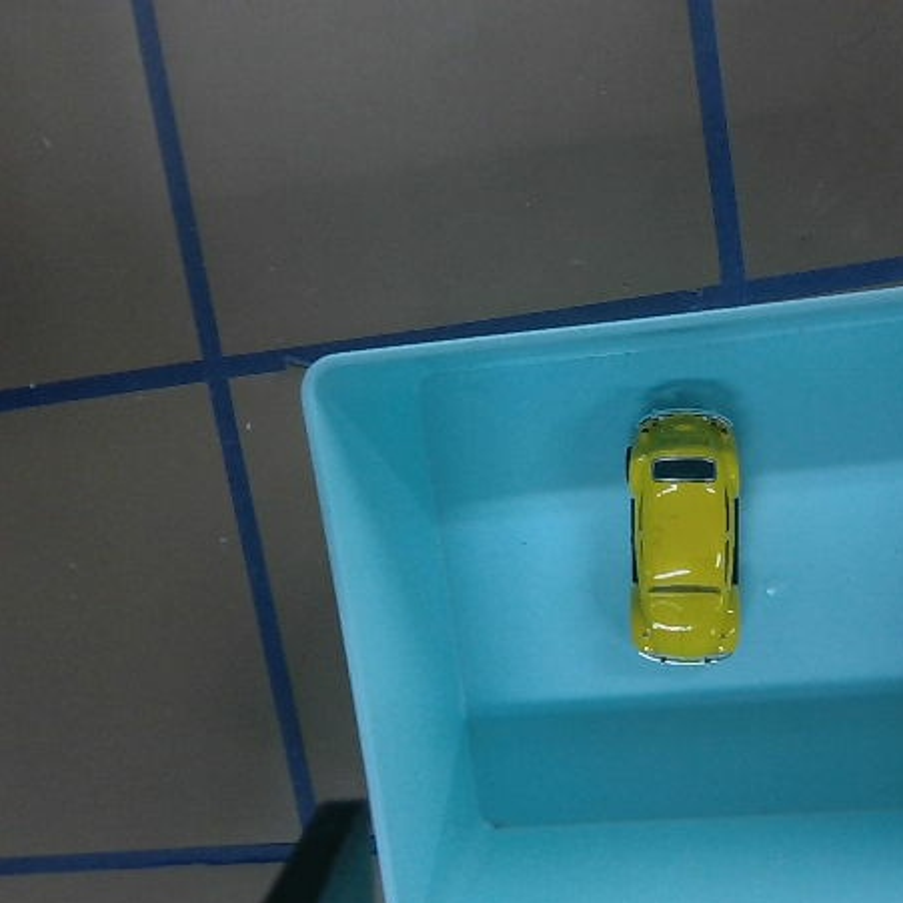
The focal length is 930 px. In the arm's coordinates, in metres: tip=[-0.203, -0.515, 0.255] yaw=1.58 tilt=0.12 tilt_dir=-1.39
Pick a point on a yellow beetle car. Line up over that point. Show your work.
Yellow beetle car: pixel (685, 537)
Spot straight below the gripper: (673, 560)
Error right in the picture ≈ 0.005 m
Error up in the picture ≈ 0.009 m
Picture right, in the arm's axes = (cos(yaw), sin(yaw)) = (cos(1.58), sin(1.58)) = (-0.009, 1.000)
Picture up, in the arm's axes = (-sin(yaw), cos(yaw)) = (-1.000, -0.009)
Move = error right × picture right + error up × picture up = 0.005 × (-0.009, 1.000) + 0.009 × (-1.000, -0.009) = (-0.009, 0.005) m
New position = tip + move = (-0.203, -0.515) + (-0.009, 0.005) = (-0.212, -0.510) m
Length of the move = √((-0.009)² + 0.005²) = 0.010 m
Lined up before moving (within 0.02 m)? 0.010 < 0.02, so yes
